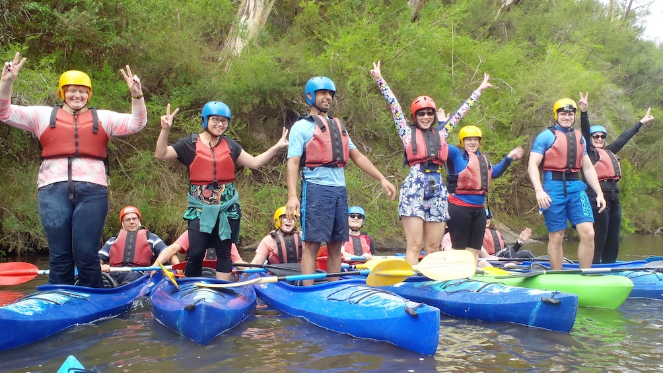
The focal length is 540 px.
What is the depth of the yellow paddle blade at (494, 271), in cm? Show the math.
Edges: (481, 269), (511, 273)
True size ~ 30.4 cm
Apparent size = sqrt((511 - 481)**2 + (273 - 269)**2) = 30 px
Distance = focal length * true size / apparent size = 540 * 30.4 / 30 = 547.2 cm
